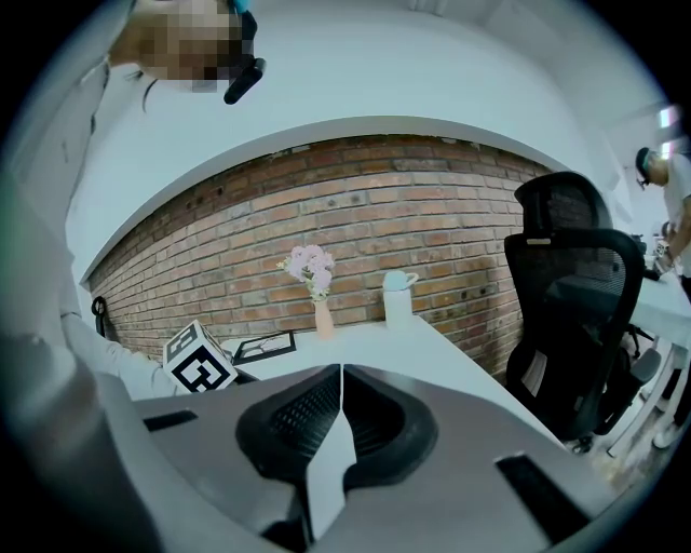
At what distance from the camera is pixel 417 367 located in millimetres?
304

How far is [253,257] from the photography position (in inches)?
21.91

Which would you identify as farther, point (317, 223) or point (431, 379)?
point (317, 223)

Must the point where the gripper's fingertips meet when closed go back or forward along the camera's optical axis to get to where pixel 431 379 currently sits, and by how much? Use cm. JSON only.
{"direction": "forward", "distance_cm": 15.5}

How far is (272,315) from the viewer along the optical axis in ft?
1.922

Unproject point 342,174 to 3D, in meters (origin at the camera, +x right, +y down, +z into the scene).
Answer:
(-0.009, -0.383, 0.515)

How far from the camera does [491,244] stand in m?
0.545

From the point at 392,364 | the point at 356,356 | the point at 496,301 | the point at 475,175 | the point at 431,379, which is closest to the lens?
the point at 431,379

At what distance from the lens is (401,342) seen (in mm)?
415

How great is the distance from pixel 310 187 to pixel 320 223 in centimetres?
13.8

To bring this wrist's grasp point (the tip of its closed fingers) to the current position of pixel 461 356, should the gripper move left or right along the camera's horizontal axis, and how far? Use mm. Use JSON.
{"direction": "right", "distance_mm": 264}

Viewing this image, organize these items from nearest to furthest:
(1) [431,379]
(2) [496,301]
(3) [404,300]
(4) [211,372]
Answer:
1. (4) [211,372]
2. (1) [431,379]
3. (3) [404,300]
4. (2) [496,301]

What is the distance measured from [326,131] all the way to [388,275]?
0.508m

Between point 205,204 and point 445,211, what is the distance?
971 mm

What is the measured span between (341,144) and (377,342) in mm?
693

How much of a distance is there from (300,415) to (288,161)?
0.703 meters

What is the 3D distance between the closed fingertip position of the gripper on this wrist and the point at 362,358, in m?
0.311

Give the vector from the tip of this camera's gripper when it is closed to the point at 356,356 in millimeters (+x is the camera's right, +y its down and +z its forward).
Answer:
(36, 136, 284)

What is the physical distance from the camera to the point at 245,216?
536mm

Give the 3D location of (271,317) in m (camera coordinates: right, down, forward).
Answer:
(-0.283, 0.133, 0.586)

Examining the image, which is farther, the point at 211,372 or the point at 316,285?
the point at 316,285

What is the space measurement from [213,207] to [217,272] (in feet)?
0.890

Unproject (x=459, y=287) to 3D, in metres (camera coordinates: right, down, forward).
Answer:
(0.453, 0.022, 0.569)

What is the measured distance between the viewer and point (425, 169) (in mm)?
508

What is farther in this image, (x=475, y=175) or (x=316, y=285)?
(x=475, y=175)

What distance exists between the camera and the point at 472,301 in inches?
22.72

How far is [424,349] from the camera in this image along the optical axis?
36.1 centimetres
